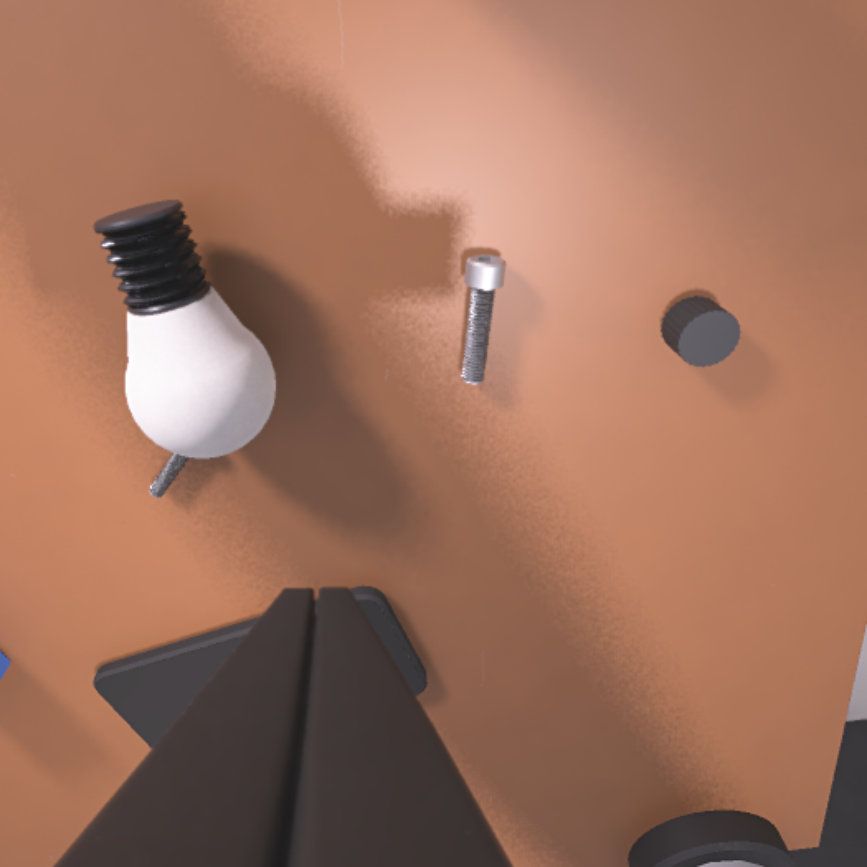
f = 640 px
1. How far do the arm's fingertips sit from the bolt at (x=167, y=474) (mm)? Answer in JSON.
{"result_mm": 138}
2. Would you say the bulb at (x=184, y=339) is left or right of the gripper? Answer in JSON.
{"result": "left"}
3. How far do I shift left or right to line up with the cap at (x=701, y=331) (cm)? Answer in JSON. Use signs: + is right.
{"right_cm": 11.7}
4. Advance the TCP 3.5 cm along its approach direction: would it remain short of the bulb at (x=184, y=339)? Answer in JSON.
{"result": true}
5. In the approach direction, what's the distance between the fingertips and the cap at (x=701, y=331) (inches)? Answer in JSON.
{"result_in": 4.0}
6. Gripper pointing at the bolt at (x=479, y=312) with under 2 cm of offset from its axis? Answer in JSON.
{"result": false}
